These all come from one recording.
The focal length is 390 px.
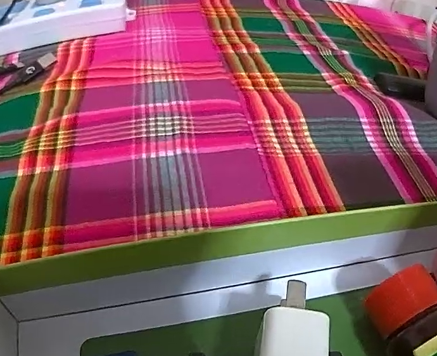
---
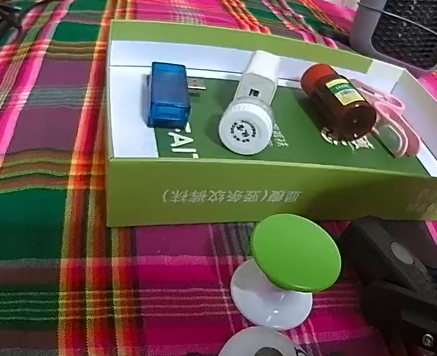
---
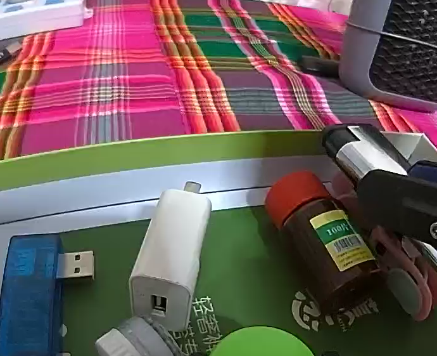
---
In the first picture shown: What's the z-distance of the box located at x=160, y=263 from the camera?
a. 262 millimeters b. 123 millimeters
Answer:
b.
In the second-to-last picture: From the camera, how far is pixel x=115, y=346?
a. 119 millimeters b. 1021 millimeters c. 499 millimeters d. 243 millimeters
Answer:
a.
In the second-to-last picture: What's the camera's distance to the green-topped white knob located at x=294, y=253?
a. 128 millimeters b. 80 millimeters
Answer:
a.
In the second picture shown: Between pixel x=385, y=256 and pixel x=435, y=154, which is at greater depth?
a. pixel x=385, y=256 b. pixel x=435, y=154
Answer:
b.
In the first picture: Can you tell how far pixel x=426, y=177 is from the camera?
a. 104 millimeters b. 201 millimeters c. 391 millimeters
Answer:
b.
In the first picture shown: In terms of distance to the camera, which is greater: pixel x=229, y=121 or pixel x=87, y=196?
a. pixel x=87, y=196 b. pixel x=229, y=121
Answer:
b.
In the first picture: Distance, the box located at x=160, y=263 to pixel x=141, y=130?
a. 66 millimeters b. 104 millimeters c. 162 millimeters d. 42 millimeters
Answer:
b.
